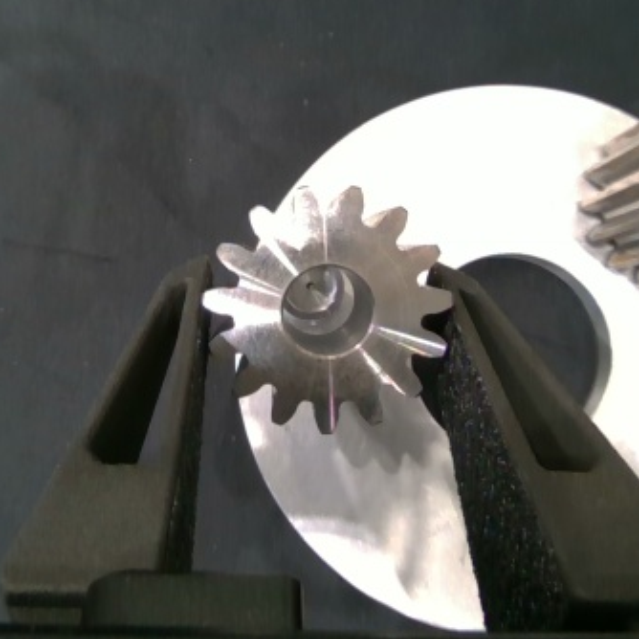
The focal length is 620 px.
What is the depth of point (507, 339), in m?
0.10
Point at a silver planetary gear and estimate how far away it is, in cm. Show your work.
Position in the image: (328, 303)
Opposite edges: (300, 191), (351, 403)
Span in the image = √((351 - 300)² + (403 - 191)²) = 218 px
Physical span ≈ 3.6 cm
Distance from the camera = focal length × physical span / span in the image = 620 × 3.6 / 218 = 10.2 cm
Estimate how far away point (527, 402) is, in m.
0.09
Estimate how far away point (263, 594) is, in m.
0.06
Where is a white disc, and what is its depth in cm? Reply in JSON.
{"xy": [477, 155], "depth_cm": 15.7}
